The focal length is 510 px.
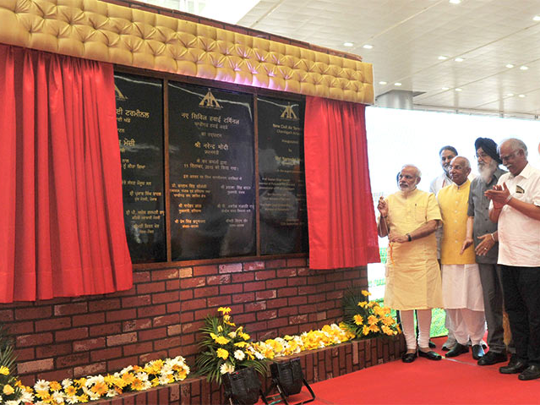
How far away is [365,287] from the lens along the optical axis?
480cm

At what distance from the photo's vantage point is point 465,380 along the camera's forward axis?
12.6ft

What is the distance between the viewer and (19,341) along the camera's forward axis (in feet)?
9.89

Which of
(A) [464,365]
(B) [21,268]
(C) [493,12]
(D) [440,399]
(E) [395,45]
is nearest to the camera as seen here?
(B) [21,268]

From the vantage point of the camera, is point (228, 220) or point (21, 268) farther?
point (228, 220)

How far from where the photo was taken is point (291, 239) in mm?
4284

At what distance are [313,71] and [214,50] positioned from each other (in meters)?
0.96

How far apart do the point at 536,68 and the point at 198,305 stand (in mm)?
9611

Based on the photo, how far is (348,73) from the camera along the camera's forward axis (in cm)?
457

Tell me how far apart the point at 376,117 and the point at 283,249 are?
101 inches

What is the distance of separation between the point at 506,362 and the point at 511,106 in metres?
11.2

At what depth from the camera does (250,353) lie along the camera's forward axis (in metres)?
3.57

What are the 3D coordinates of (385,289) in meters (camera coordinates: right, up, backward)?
(1.04, -0.78, -4.60)

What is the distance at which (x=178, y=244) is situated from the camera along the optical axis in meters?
3.65

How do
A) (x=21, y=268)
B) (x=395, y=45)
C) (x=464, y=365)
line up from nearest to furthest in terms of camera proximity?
(x=21, y=268), (x=464, y=365), (x=395, y=45)

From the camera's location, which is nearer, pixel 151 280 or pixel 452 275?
pixel 151 280

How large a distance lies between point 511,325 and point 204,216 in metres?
2.49

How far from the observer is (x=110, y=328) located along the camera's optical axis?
3.32 meters

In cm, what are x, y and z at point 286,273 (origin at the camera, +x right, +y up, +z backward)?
(13, -59, -423)

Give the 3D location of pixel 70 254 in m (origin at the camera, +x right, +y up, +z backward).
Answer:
(-1.19, -0.31, -3.07)

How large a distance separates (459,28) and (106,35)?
6.52m

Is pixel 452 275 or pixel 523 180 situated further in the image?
pixel 452 275

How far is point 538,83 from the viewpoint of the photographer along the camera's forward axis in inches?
454
